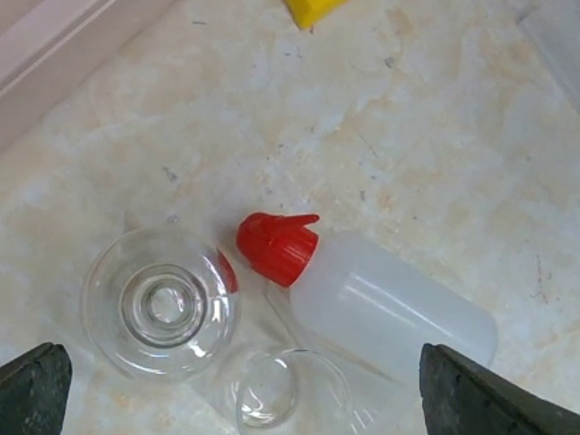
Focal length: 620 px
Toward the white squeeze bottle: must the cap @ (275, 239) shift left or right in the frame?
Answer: right
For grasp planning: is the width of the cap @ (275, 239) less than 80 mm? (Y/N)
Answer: Y
